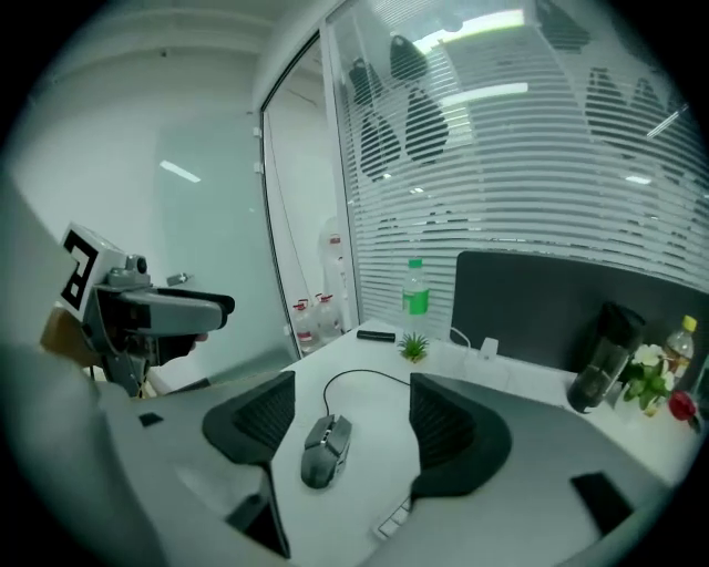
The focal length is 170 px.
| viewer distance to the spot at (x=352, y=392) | 0.315 metres |
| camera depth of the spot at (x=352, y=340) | 0.500 metres |
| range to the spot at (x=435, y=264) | 0.432 metres |
